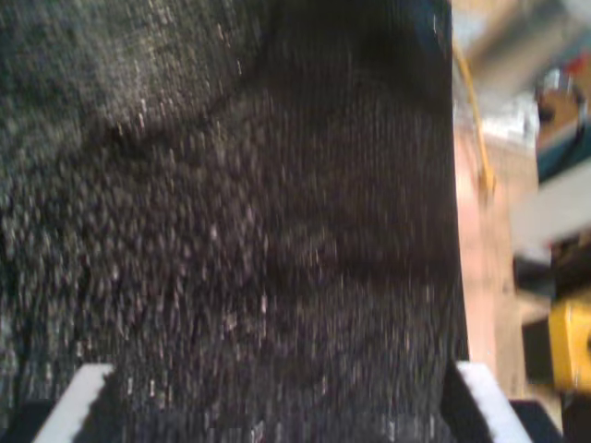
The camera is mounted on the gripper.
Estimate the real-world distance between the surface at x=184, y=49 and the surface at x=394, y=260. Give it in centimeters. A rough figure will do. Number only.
22
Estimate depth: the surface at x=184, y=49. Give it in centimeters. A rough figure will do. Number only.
43
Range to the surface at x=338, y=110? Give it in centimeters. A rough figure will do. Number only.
46
